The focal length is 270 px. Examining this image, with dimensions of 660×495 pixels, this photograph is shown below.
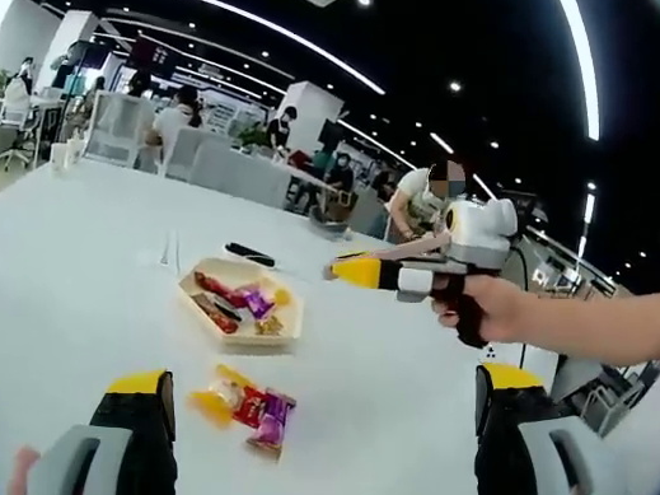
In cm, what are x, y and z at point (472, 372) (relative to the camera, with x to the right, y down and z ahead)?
(35.3, 30.6, 54.6)

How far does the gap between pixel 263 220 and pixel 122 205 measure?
1.594 ft

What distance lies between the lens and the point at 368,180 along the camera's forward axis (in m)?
5.323

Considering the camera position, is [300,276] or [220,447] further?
[300,276]

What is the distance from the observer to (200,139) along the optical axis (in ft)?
5.356

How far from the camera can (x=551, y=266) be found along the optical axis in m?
4.757

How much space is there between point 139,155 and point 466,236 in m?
2.167

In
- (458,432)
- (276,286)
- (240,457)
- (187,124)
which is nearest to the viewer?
(240,457)

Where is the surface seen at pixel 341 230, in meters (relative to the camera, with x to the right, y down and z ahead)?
(0.045, -0.065, 1.066)

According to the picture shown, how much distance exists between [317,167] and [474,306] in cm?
415.5

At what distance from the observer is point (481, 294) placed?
23.4 cm

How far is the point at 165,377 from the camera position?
3.39 inches

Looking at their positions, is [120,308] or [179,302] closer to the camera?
[120,308]

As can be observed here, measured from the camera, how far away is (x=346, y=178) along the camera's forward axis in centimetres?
460.7

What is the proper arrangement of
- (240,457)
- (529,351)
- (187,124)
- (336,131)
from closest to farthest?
(240,457) → (529,351) → (187,124) → (336,131)

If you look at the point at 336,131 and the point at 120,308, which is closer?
the point at 120,308

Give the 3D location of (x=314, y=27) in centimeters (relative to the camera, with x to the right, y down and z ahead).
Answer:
(-18.5, -314.8, 290.6)

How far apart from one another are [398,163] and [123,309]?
220.39 inches

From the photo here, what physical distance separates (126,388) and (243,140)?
10.740ft

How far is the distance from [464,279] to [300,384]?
0.804 ft

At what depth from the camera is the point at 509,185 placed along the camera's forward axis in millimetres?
4795

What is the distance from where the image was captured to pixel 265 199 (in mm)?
1202

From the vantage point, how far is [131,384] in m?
0.071
